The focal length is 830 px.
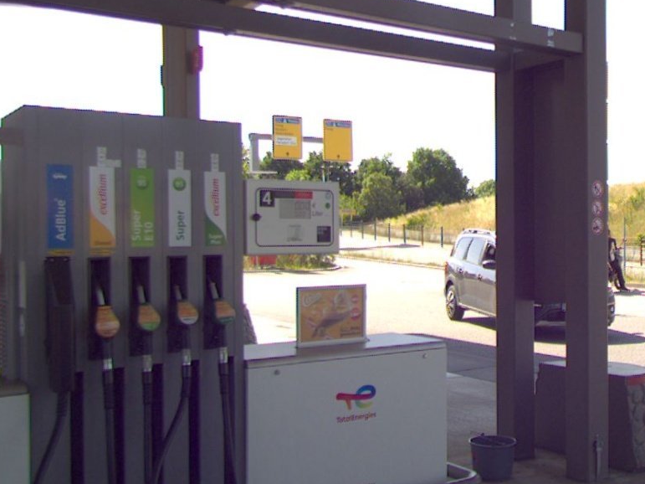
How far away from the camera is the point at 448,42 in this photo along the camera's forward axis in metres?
5.28

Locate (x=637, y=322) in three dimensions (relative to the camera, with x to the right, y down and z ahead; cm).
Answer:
(559, 139, 1405)

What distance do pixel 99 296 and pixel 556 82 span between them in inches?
129

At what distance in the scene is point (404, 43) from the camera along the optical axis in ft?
16.9

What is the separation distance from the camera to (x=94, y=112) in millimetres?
3789

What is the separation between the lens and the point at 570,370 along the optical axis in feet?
30.0

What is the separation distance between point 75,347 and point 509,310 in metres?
2.98

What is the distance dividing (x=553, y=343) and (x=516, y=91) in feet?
21.7

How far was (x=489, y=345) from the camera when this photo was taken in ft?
37.7

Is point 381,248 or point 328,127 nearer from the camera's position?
point 381,248

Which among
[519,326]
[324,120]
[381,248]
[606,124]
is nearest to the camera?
[606,124]

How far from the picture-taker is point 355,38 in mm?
4948

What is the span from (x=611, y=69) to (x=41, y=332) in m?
3.53

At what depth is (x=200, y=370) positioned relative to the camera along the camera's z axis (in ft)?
32.2

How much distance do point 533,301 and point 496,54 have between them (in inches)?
64.6

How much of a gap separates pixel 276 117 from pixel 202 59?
49.7m

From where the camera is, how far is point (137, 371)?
9.68 meters

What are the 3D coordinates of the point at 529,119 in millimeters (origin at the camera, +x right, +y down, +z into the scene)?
(1436, -821, 5601)

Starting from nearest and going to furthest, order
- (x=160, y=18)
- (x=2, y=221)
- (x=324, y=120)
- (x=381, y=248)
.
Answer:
(x=2, y=221) < (x=160, y=18) < (x=381, y=248) < (x=324, y=120)

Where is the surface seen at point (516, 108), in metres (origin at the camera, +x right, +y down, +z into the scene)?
(1.33, -0.88, 5.56)

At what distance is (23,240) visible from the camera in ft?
12.0

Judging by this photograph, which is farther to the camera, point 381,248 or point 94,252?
point 381,248

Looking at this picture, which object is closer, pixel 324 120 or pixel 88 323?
pixel 88 323
